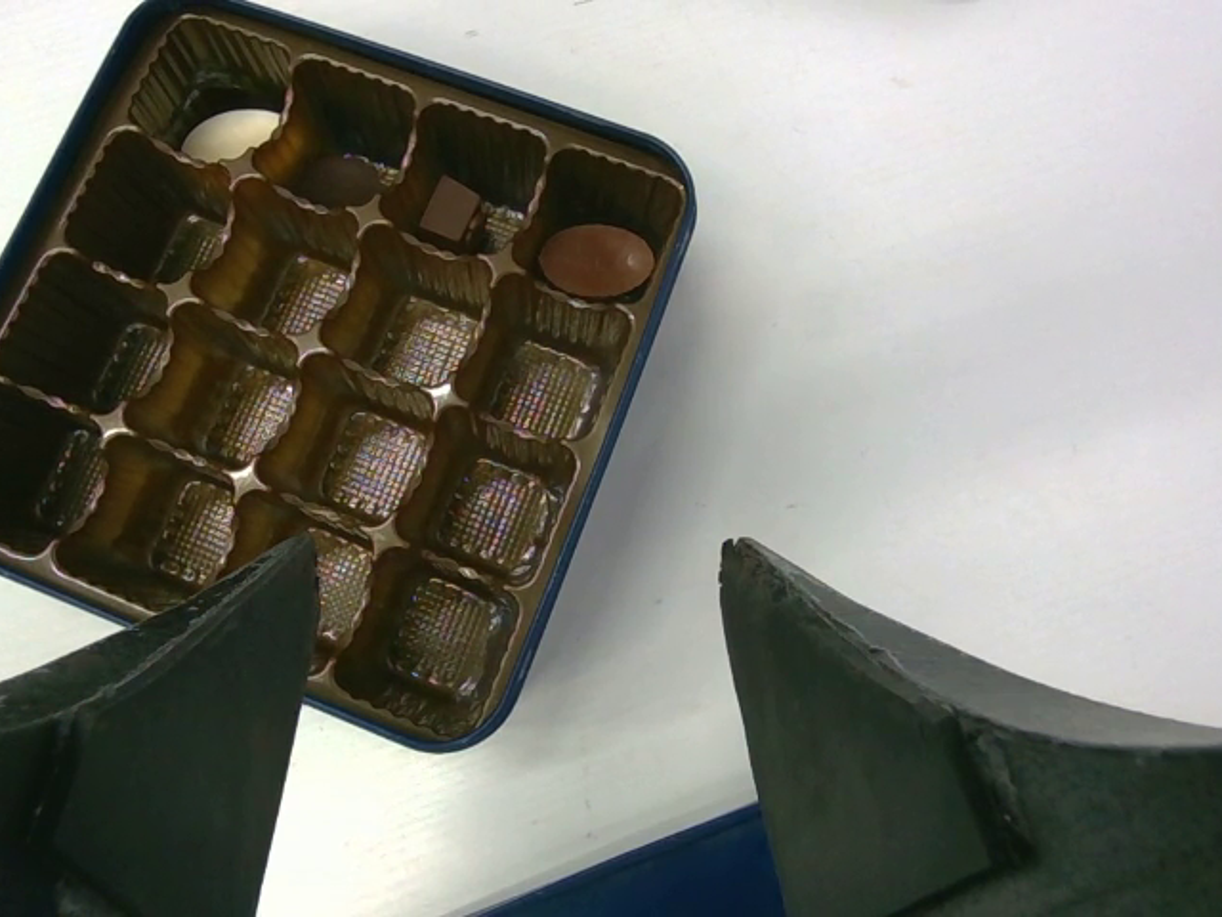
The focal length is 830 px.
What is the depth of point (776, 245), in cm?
29.2
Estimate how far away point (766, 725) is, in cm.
12.1
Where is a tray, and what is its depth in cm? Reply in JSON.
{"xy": [256, 363], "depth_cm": 27.8}
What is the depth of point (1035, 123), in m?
0.297
